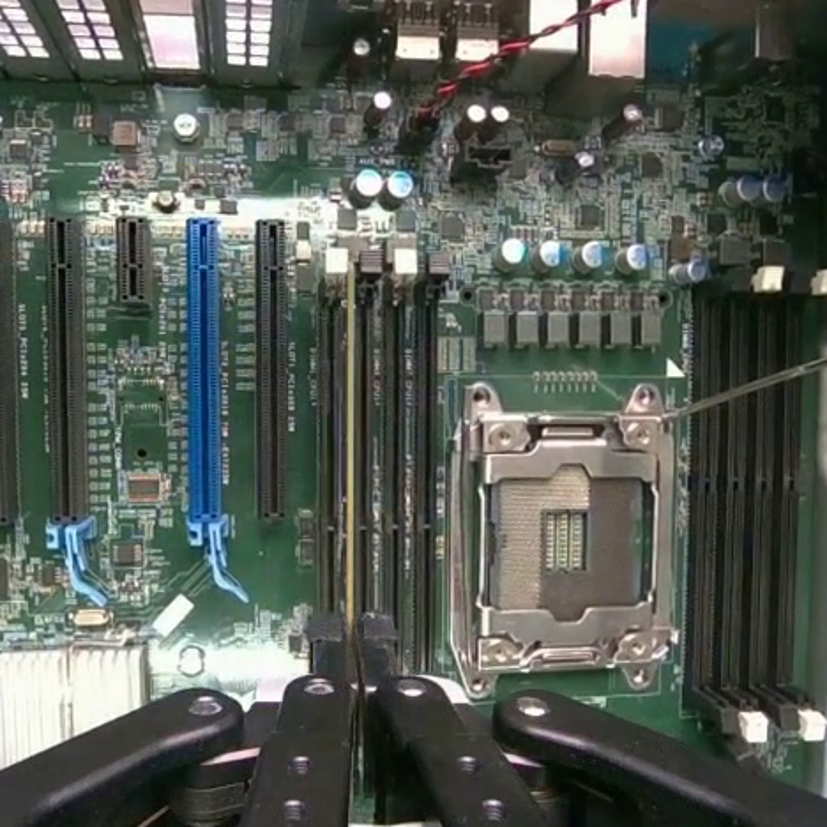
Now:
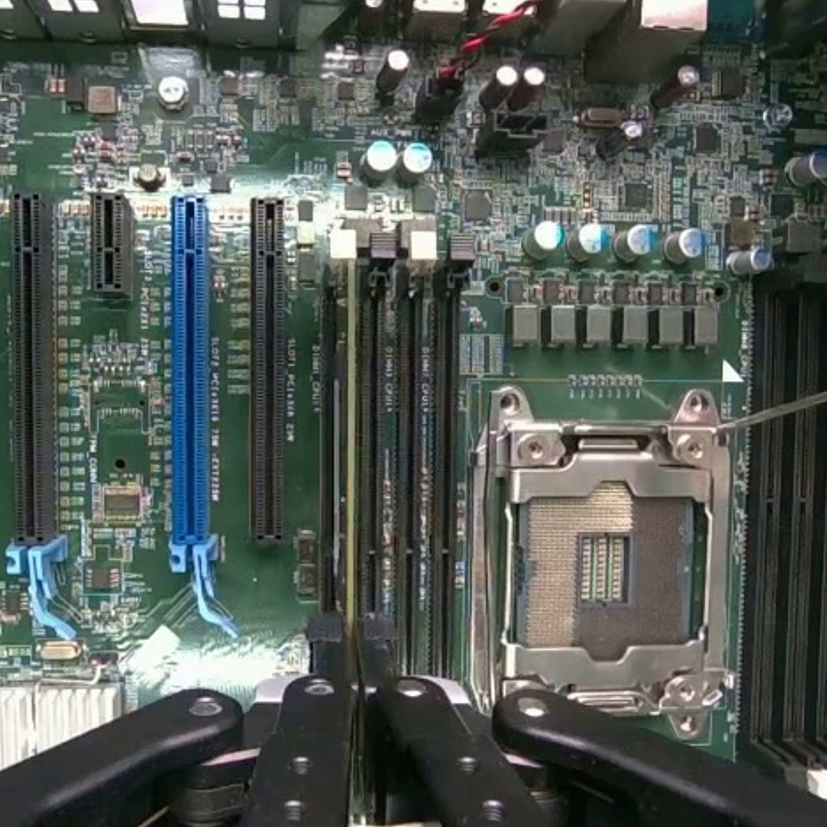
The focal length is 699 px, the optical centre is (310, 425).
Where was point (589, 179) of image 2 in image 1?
[549, 201]
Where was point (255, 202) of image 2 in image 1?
[259, 223]
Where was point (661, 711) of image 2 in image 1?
[616, 664]
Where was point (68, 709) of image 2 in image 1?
[99, 668]
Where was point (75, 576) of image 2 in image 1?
[102, 552]
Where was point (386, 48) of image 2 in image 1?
[371, 88]
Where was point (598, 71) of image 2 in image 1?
[556, 107]
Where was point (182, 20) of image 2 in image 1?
[195, 65]
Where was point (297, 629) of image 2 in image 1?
[299, 597]
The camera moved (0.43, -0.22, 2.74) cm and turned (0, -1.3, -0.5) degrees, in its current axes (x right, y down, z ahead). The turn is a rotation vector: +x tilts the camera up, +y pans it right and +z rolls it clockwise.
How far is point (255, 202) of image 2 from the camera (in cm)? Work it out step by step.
In image 1: (259, 223)
Lens distortion: small
Without the rotation = (259, 223) rotated by (0, 1.3, 0.5) degrees = (277, 223)
Disparity in x = 277 − 255 = 22 px
Pixels from centre = 277 − 310 = -33 px
Depth = (focal length × move right − pixels from centre × move ahead) ÷ disparity = (699 × 0.43 − (-33) × 2.74) ÷ 22 = (300.57 − (-90.42)) ÷ 22 = 390.99 ÷ 22 = 17.8 cm
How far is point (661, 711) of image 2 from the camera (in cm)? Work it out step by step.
In image 1: (616, 664)
Lens distortion: small
Without the rotation = (616, 664) rotated by (0, 1.3, 0.5) degrees = (633, 669)
Disparity in y = 669 − 711 = -42 px
Pixels from centre = 669 − 425 = 244 px
Depth = (focal length × move down − pixels from centre × move ahead) ÷ disparity = (699 × (-0.22) − 244 × 2.74) ÷ (-42) = (-153.78 − 668.56) ÷ (-42) = -822.34 ÷ (-42) = 19.6 cm
